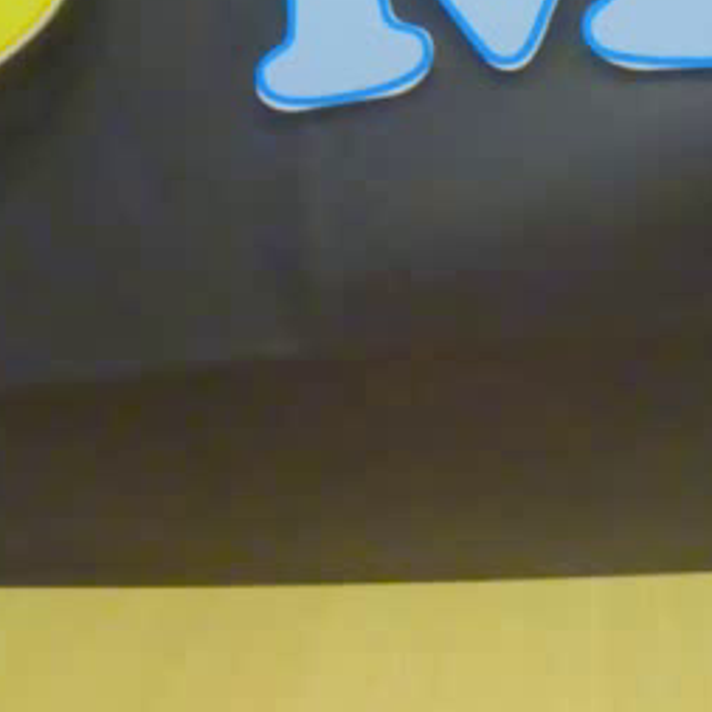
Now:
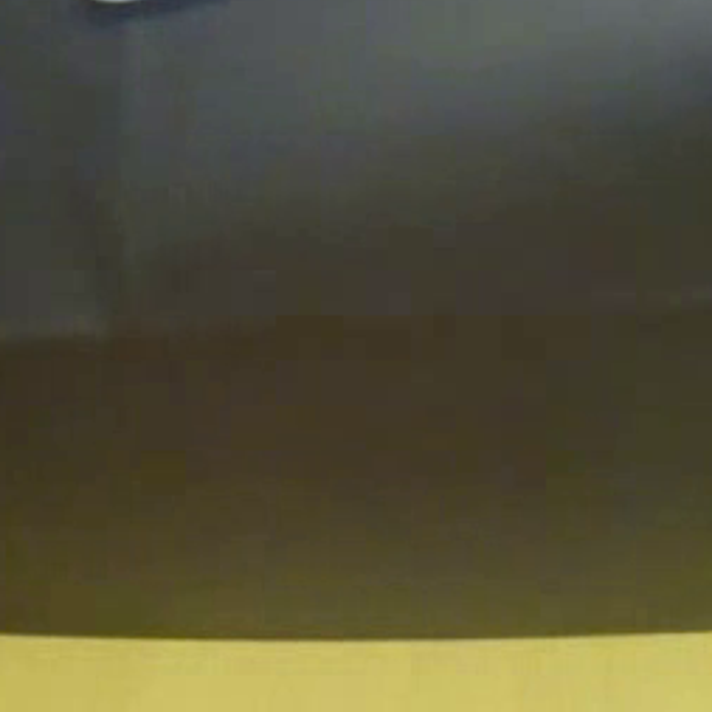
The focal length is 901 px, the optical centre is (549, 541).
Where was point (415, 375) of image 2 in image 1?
[526, 381]
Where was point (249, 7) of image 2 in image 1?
[386, 114]
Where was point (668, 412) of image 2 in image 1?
[710, 402]
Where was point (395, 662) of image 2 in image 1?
[517, 591]
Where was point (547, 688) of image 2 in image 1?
[629, 605]
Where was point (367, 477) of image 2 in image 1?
[495, 454]
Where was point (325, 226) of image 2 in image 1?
[457, 277]
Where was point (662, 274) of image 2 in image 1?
[698, 302]
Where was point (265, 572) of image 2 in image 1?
[421, 528]
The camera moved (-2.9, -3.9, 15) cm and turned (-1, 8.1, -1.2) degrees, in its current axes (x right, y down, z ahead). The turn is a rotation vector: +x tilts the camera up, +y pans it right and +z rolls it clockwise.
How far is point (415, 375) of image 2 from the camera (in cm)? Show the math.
In image 1: (526, 381)
Lens distortion: too large to triangulate
Estimated depth ≈ 37.6 cm
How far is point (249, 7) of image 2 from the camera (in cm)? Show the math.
In image 1: (386, 114)
Lens distortion: too large to triangulate
Estimated depth ≈ 29.1 cm
